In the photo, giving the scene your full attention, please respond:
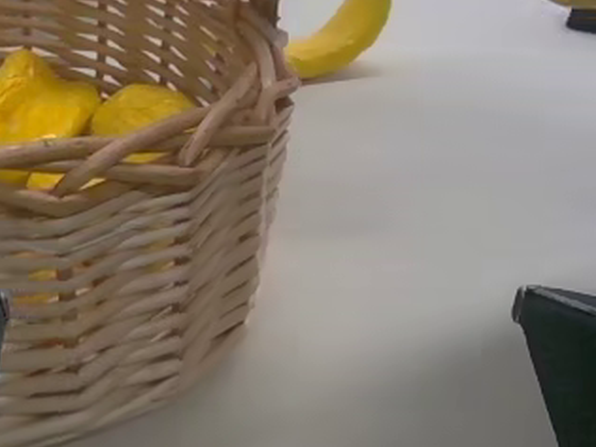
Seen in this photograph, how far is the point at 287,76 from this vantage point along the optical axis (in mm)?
228

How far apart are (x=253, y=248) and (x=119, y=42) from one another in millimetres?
147

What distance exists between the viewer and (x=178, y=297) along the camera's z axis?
203 mm

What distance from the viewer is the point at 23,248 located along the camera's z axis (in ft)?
0.535

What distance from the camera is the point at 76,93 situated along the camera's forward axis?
0.302 meters

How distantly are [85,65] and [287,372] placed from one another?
0.168 metres

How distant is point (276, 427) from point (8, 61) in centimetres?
17.8

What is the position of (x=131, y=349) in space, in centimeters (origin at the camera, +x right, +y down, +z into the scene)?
(-4.6, 3.5, 20.2)

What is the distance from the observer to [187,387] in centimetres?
22.8

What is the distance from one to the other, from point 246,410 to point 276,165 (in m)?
0.079

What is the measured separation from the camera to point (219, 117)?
7.29 inches

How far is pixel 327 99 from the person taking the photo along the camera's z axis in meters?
0.476

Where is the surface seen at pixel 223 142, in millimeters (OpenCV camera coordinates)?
(-19, -20, 188)

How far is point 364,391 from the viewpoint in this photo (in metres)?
0.258

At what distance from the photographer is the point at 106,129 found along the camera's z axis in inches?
11.45

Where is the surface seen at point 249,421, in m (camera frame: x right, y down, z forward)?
(-0.015, 0.063, 0.236)

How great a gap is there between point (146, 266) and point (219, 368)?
74mm
